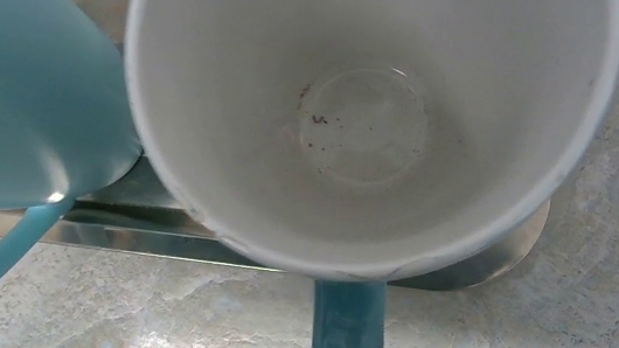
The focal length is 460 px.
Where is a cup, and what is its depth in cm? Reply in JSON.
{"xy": [361, 104], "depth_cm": 17.7}
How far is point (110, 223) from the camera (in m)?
0.191
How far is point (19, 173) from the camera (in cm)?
13.1
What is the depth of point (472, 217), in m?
0.081
